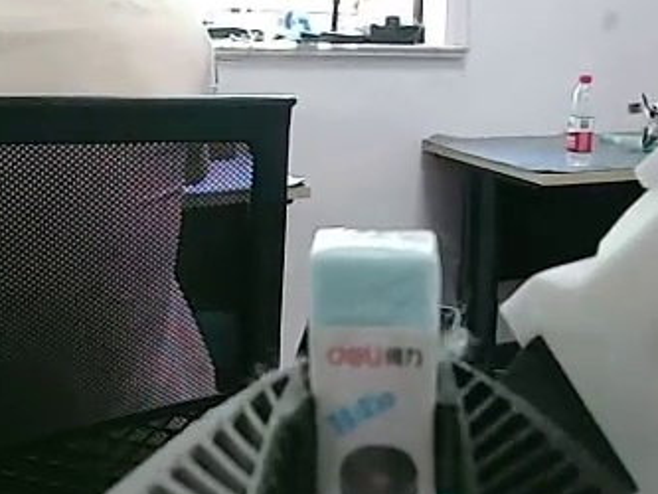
How far is the eraser at (374, 325) to pixel (226, 455)?
Answer:
0.03 meters
Which one is deeper in the image, pixel (504, 30) or the eraser at (374, 325)?
Answer:
Pixel (504, 30)
Along the optical axis, what's the offset from pixel (66, 36) to pixel (463, 38)?
Answer:
1.78 meters
How much deeper does pixel (617, 8) sit in the image than pixel (226, 455)?
Answer:
2.59 meters
In this picture, how far from the camera is pixel (356, 194)?
Answer:
2.54 meters
How far does pixel (66, 36) sit from pixel (504, 30)?
Answer:
2.03 meters
What's the distance to pixel (443, 6) from the camera position?
Answer:
2.51 meters
